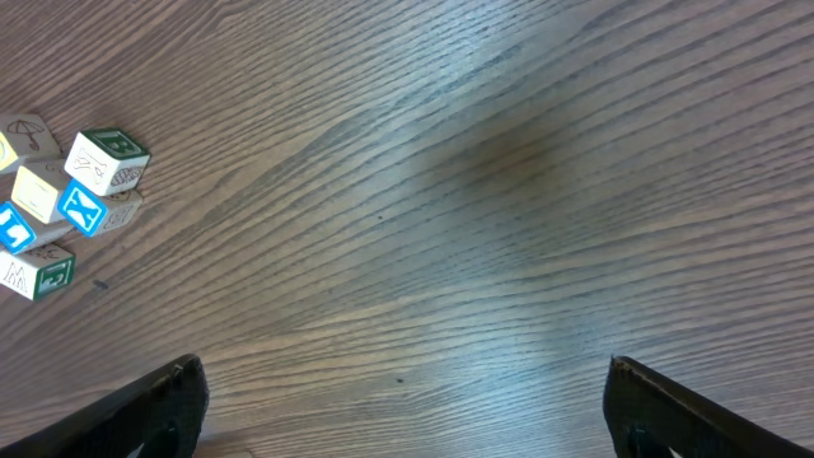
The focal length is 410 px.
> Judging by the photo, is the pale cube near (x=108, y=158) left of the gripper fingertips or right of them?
left
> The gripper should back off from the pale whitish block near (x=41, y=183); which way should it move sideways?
right
